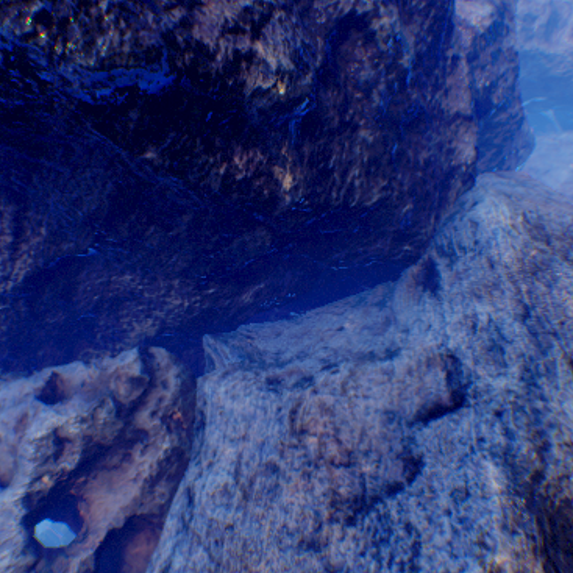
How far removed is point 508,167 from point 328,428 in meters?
5.71

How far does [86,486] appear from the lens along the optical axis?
14.4 ft

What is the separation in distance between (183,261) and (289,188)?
1356mm

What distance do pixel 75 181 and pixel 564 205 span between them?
5115 millimetres

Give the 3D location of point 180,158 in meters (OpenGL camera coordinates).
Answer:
(-0.69, 0.82, -3.17)

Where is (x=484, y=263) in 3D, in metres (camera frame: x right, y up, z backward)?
(1.62, 0.19, -4.22)

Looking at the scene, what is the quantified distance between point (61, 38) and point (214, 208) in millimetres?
1646

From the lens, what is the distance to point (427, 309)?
445 centimetres

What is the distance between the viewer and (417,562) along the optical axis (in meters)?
2.79

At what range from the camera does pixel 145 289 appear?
188 inches

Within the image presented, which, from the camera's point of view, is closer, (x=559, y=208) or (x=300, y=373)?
(x=300, y=373)

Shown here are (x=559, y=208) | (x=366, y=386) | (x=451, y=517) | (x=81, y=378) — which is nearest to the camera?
(x=451, y=517)

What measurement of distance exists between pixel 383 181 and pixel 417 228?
87cm

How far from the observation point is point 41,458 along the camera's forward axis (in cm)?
404

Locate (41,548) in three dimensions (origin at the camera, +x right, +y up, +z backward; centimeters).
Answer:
(-204, -218, -402)

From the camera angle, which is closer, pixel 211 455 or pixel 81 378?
pixel 211 455

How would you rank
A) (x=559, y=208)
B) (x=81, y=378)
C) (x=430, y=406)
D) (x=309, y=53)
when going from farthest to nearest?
1. (x=559, y=208)
2. (x=81, y=378)
3. (x=430, y=406)
4. (x=309, y=53)

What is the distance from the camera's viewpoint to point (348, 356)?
462 cm

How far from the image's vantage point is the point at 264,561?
336cm

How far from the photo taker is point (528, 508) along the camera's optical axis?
114 inches

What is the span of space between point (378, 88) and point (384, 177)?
70cm

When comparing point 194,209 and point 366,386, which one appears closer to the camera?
point 194,209

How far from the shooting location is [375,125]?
3.98 m
